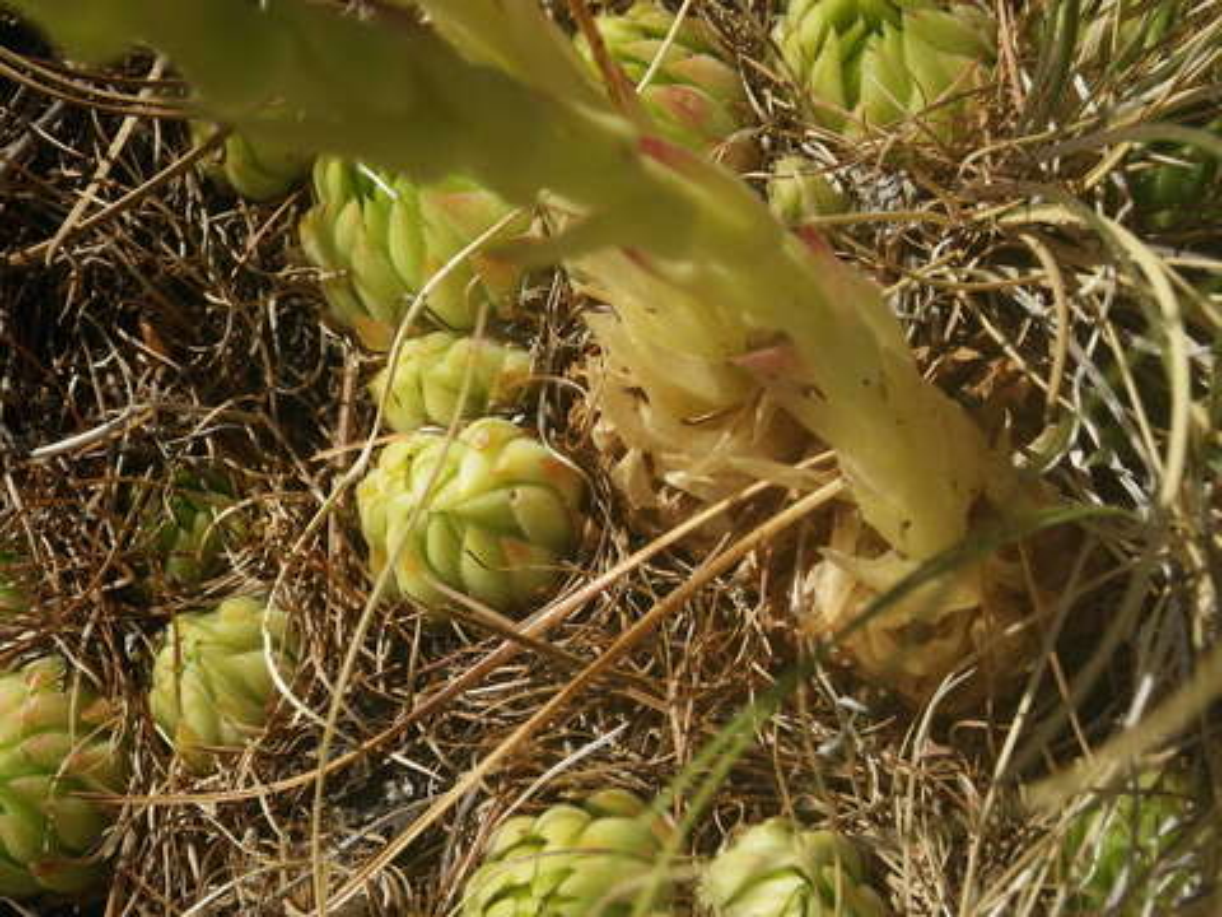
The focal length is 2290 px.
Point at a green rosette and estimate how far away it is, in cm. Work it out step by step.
Position in the image: (406, 248)
Endpoints: (301, 222), (520, 278)
Span in pixels = sqrt((520 - 301)^2 + (278 - 222)^2) = 226 px
True span ≈ 2.6 cm
Depth = focal length * true span / span in pixels = 2290 * 2.6 / 226 = 26.3 cm
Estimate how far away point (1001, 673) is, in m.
0.222
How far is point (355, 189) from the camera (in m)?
0.264
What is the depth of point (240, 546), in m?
0.284
